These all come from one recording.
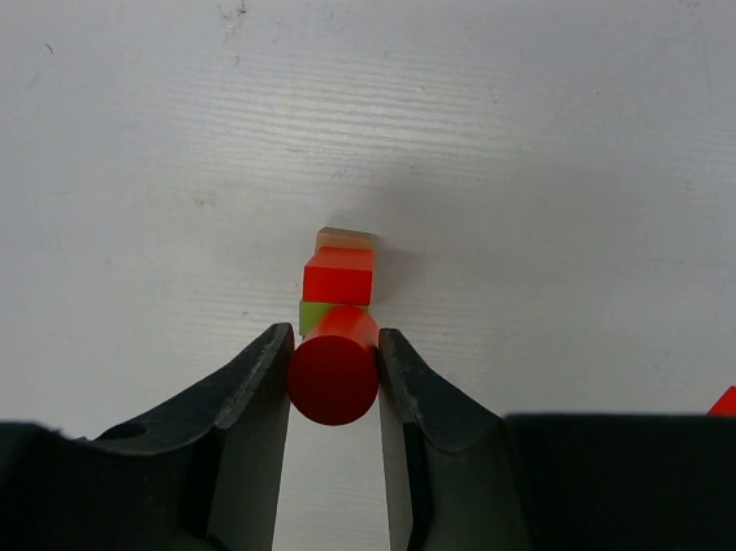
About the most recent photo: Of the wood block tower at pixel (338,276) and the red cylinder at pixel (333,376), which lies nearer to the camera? The red cylinder
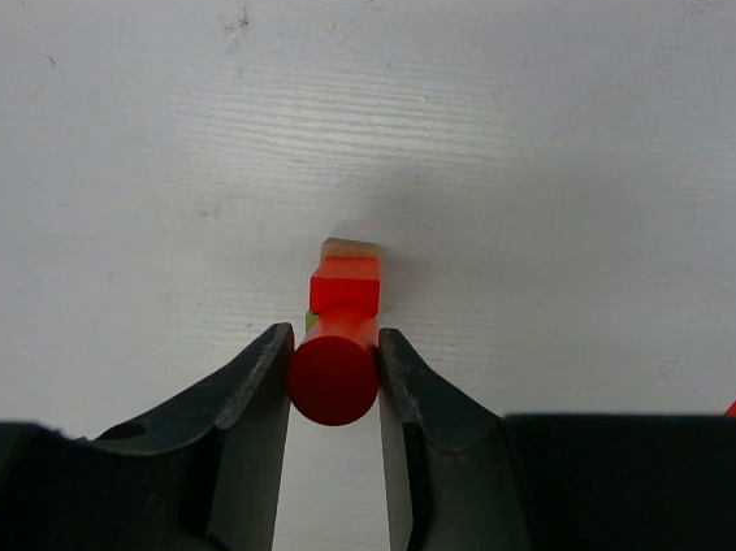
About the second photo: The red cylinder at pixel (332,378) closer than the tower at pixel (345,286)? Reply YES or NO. YES
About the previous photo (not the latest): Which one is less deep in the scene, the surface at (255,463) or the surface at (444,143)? The surface at (255,463)
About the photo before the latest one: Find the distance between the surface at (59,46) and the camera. Roughly 237 millimetres
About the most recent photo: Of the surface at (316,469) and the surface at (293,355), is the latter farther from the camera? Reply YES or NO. NO
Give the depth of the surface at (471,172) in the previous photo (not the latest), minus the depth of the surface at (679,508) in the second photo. 210 millimetres
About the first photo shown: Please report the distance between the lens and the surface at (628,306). Roughly 250 millimetres
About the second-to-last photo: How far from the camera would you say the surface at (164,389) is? Roughly 271 millimetres
